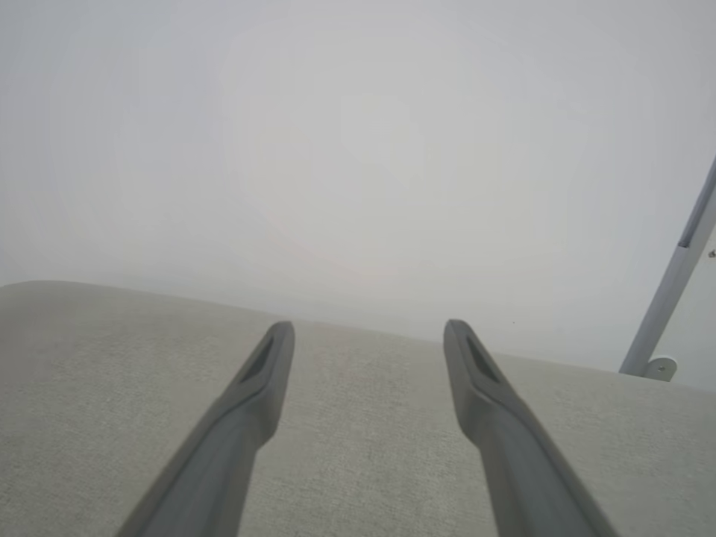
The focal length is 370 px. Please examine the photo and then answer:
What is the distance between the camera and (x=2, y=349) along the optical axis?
402 millimetres

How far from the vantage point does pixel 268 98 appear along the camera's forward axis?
19.67 inches

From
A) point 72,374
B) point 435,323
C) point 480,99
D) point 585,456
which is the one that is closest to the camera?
point 585,456

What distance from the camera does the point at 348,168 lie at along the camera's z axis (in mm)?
516

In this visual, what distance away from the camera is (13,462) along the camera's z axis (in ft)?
0.892

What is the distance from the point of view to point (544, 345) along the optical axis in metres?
0.563

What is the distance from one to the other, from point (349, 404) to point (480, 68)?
399 mm

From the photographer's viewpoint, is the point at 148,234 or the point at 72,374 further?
the point at 148,234

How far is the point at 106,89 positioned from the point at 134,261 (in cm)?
28.8

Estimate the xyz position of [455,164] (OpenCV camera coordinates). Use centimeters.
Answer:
(12.8, -13.6, 48.2)

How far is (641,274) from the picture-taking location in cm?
48.7

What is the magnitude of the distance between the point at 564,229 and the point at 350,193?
0.293 meters

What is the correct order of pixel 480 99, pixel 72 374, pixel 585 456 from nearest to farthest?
pixel 585 456
pixel 72 374
pixel 480 99

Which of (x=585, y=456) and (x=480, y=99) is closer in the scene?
(x=585, y=456)

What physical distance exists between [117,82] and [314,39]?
312 mm

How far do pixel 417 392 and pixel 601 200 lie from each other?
1.127ft

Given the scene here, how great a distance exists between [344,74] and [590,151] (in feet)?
1.038

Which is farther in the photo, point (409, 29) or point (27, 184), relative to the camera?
point (27, 184)

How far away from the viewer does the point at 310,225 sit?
1.857 feet

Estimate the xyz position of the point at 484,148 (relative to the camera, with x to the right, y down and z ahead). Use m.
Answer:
(0.161, -0.153, 0.465)

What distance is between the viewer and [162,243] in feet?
2.107

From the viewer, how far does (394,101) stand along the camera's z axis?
0.466m

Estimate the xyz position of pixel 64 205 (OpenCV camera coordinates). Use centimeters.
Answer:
(-52.9, -11.4, 65.8)
